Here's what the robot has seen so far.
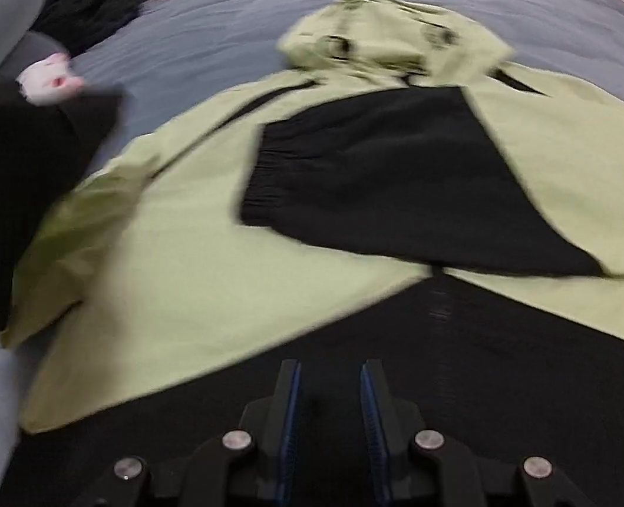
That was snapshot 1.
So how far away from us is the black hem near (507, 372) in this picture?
around 15.5 cm

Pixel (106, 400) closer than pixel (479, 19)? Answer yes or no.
yes

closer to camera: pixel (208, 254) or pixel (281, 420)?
pixel (281, 420)

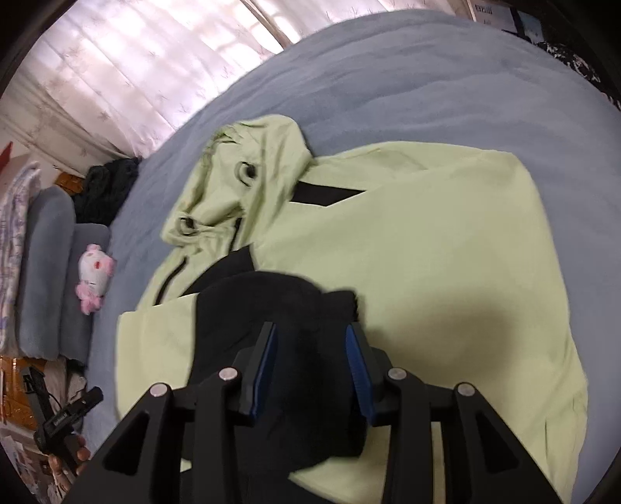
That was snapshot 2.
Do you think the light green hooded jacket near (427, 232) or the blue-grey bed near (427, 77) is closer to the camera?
the light green hooded jacket

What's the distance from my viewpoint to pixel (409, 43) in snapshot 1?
around 35.6 cm

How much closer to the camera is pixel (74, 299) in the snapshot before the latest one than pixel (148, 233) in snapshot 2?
22.4 cm

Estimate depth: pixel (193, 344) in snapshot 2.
around 21.6 cm

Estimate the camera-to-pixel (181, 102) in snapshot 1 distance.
around 40.7 cm

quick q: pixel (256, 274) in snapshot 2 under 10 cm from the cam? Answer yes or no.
no

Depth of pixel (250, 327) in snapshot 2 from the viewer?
around 18.9 cm

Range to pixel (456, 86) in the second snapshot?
around 20.5 cm

